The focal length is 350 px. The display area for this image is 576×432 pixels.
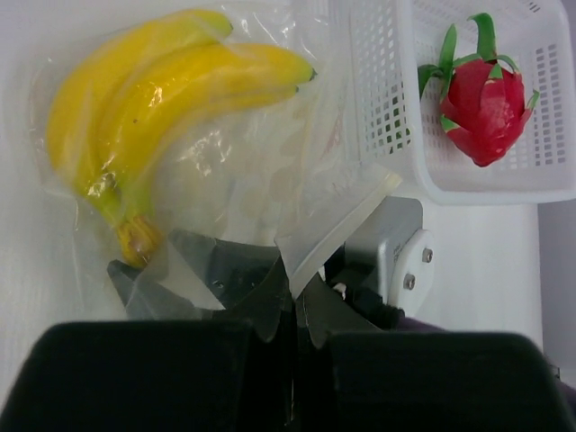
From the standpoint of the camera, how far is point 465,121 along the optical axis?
1.328ft

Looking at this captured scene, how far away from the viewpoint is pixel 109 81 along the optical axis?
23.5 cm

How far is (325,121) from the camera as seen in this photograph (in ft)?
1.186

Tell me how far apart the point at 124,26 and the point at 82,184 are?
12.7cm

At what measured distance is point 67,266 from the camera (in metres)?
0.232

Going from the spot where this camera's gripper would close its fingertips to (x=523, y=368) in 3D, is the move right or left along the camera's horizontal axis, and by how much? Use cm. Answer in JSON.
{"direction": "right", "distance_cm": 2.0}

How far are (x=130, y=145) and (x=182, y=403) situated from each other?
24.5cm

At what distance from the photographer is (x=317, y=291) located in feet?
0.335

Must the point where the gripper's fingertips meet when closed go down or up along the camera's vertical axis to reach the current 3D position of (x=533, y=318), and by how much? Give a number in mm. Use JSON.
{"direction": "down", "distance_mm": 152}

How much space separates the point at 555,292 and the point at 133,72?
732mm

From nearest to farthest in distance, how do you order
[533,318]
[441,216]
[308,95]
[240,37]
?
[240,37]
[308,95]
[441,216]
[533,318]

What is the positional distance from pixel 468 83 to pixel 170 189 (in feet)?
1.155

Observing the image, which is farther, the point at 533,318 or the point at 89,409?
the point at 533,318

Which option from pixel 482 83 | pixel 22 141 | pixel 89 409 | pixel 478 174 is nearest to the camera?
pixel 89 409

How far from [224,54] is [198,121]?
0.058 meters

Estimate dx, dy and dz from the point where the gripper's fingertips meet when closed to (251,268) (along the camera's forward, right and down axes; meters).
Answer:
(0.056, -0.025, 0.011)

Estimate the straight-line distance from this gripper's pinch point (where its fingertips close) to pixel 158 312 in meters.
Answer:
0.079

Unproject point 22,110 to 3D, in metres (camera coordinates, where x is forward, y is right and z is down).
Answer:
(0.224, -0.174, -0.069)

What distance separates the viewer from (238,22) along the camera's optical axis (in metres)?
0.314

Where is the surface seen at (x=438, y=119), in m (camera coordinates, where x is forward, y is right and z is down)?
(0.458, 0.191, -0.128)

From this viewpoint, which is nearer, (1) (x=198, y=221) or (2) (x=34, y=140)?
(2) (x=34, y=140)

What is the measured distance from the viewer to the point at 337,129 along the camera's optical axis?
370 mm

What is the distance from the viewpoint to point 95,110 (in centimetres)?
23.2

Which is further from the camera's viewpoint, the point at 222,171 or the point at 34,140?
the point at 222,171

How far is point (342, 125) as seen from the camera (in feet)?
1.226

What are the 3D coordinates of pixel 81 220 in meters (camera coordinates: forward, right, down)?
(0.238, -0.144, 0.002)

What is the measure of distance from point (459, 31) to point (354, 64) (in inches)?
7.50
